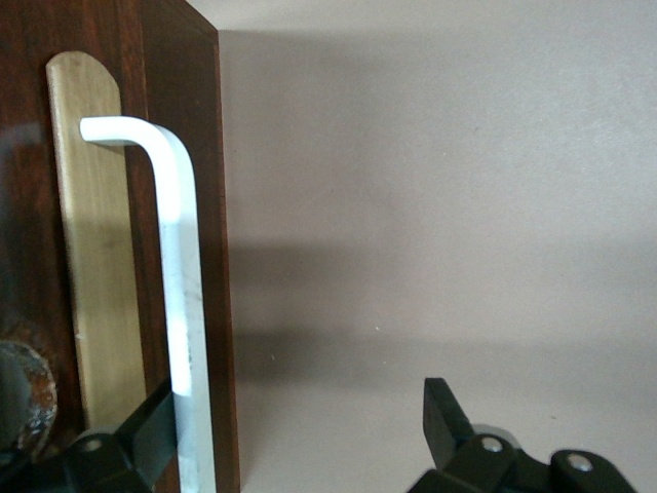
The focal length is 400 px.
Q: the depth at the point at (593,152)?
A: Approximately 23.7 cm.
Q: Compute the depth of the white handle located at (180,277) in camera coordinates.
A: About 12.8 cm.
Q: How far is the point at (489,288) beyond the point at (77,296) as seen from the camera?
A: Around 12.6 cm, I think.
